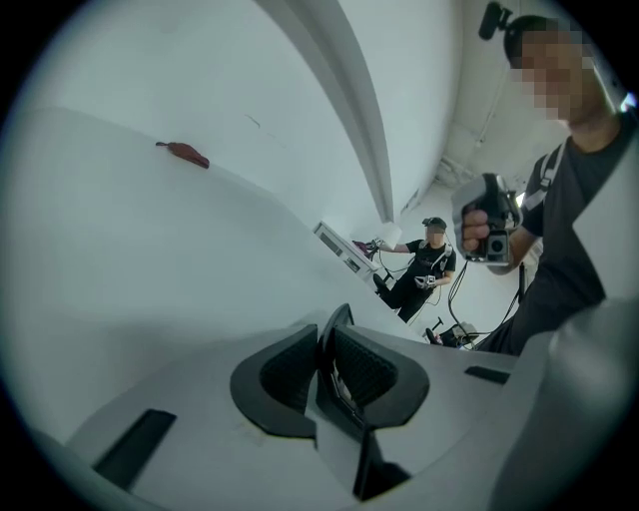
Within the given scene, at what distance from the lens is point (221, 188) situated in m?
0.334

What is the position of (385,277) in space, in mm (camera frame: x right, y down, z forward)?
(1033, 373, 2255)

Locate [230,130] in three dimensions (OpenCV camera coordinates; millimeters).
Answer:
(-310, -428, 383)

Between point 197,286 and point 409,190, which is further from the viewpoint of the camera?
point 409,190

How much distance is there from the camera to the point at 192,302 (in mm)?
101

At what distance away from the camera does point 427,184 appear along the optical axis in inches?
92.05

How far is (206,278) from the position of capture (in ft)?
0.428

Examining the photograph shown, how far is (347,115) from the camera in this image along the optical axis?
595 millimetres

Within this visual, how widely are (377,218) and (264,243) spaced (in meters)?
2.104

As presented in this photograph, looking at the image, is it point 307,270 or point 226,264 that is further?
point 307,270

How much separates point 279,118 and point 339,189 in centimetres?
65.8

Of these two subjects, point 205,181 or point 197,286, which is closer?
point 197,286

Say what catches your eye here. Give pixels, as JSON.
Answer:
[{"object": "calculator", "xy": [344, 314]}]

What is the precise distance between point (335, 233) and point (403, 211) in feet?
6.365

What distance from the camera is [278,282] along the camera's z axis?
208mm

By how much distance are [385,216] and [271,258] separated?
2436 mm

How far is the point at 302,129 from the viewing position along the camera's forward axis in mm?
540

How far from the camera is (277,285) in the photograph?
7.94 inches
